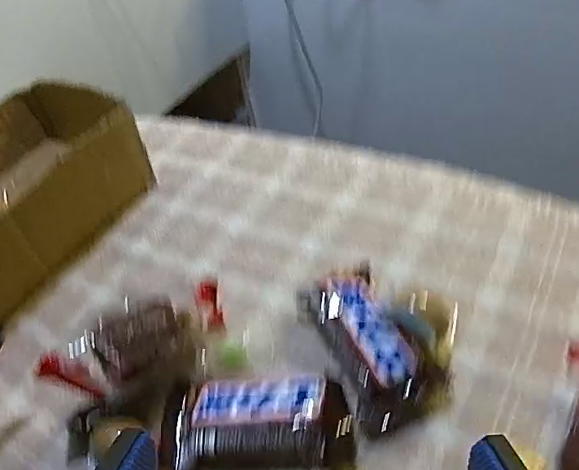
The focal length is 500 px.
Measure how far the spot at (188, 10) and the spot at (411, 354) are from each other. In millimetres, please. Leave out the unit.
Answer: 632
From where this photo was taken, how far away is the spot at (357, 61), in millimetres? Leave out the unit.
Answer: 739
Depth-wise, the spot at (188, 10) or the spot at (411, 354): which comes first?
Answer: spot at (411, 354)
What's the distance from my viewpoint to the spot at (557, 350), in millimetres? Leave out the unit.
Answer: 203
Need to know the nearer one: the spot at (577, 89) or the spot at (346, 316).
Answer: spot at (346, 316)
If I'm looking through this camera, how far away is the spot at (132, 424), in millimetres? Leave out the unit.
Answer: 201
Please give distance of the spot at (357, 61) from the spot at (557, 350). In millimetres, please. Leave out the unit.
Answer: 625
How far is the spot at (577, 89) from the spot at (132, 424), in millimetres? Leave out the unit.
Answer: 651
